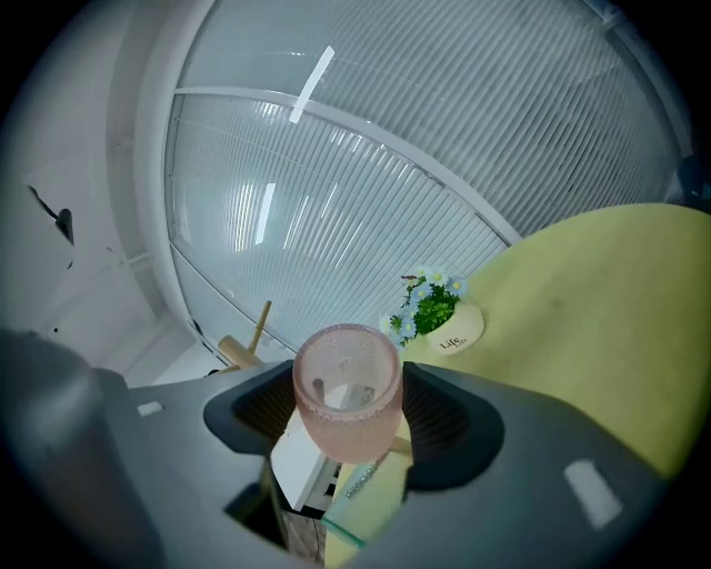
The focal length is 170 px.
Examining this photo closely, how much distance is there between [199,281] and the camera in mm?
1002

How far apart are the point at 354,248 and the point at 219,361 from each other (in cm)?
307.7

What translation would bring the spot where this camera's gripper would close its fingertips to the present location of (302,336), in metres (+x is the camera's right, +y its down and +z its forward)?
(-0.275, 0.248, 0.763)

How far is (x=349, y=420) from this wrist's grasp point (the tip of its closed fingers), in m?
0.045

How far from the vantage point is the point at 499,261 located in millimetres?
324

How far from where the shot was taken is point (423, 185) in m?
0.380

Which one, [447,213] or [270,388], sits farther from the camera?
[447,213]

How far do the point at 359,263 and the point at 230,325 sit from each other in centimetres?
122.9

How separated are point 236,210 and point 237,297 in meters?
0.543

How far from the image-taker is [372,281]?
573 millimetres

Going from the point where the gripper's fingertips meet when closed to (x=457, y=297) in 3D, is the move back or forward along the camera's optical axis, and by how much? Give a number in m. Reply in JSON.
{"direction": "forward", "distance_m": 0.168}

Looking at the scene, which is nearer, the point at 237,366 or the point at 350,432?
the point at 350,432

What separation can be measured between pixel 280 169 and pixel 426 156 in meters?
0.440

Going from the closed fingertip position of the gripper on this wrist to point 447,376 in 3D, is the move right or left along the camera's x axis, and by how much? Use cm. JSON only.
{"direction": "right", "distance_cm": 4.8}

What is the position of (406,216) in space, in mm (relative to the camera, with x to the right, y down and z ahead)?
(142, -179, 435)

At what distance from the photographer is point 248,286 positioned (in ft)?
2.662

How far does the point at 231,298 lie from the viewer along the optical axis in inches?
36.64

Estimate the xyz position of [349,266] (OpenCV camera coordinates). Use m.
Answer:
(-0.017, -0.051, 0.572)

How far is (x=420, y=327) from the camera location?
287 mm

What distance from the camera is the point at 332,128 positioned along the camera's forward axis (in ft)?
1.194

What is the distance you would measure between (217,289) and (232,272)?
1.025 ft

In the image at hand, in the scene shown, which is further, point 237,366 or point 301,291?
point 301,291

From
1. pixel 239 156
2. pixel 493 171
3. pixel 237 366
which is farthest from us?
pixel 239 156

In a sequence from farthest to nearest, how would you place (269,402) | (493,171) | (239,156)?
(239,156) > (493,171) > (269,402)

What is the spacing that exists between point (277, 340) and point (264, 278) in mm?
440

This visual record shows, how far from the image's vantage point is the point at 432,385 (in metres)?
0.061

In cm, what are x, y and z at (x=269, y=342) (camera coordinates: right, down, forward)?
(-57.1, 41.6, 102.1)
